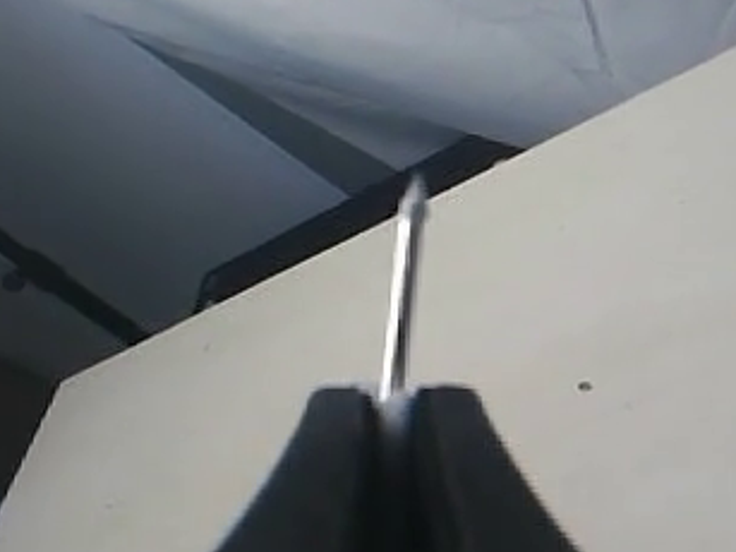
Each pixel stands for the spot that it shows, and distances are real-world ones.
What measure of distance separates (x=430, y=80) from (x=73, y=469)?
440 millimetres

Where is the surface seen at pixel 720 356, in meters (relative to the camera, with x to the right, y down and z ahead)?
(0.147, 0.033, 0.494)

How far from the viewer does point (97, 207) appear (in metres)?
1.619

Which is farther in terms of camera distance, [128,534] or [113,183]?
[113,183]

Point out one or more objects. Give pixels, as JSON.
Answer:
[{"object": "skewer", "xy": [406, 265]}]

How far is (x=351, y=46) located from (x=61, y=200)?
81.6cm

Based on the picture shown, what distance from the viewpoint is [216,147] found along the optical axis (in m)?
1.428

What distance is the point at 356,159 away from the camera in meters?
1.376

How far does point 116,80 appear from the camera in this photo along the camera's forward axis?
4.468ft

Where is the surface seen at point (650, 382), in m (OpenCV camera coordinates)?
(0.123, 0.046, 0.519)

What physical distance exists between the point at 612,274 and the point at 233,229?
104.0 centimetres

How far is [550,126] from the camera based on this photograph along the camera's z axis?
3.089 ft

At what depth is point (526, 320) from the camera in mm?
617

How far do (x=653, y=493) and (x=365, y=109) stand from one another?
65.7 centimetres

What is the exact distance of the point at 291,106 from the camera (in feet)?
3.930

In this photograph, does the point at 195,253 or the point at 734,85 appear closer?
the point at 734,85

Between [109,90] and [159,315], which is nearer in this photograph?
[109,90]

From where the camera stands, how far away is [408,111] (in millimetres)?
1005
